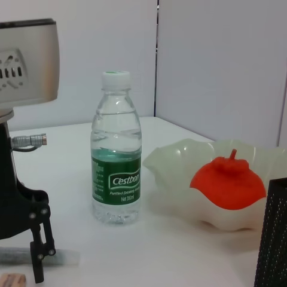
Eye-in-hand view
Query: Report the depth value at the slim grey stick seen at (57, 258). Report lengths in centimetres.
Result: Roughly 36.3 cm.
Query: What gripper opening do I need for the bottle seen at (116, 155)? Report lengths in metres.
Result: Roughly 0.058 m.
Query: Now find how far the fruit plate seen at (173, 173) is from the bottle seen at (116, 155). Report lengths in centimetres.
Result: Roughly 14.6 cm.
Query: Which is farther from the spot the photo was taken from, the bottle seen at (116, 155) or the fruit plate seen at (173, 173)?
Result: The fruit plate.
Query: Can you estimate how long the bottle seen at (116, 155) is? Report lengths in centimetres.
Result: Roughly 17.6 cm.
